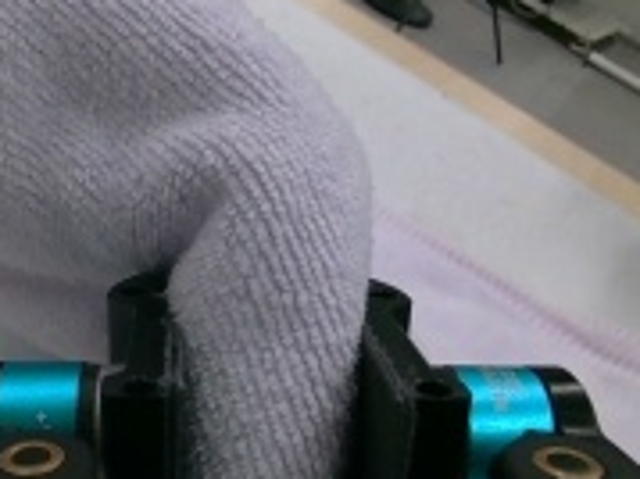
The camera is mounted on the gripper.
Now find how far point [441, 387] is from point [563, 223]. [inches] roughly 11.3 inches
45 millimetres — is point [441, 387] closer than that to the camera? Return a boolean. False
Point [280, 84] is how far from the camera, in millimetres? Estimated at 97 millimetres.
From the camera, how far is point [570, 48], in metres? Point [570, 48] sits about 3.233 metres away.
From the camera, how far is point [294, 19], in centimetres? Point [294, 19] sits about 40.5 centimetres away.
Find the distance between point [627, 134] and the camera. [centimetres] Close to 268.7 centimetres.
